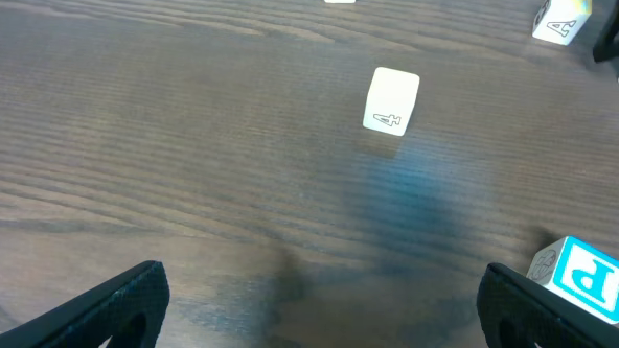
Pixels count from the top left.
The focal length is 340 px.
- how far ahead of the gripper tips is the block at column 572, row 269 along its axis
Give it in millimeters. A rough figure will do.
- ~49 millimetres
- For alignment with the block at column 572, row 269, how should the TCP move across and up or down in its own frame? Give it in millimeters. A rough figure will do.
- right by 119 millimetres and down by 43 millimetres
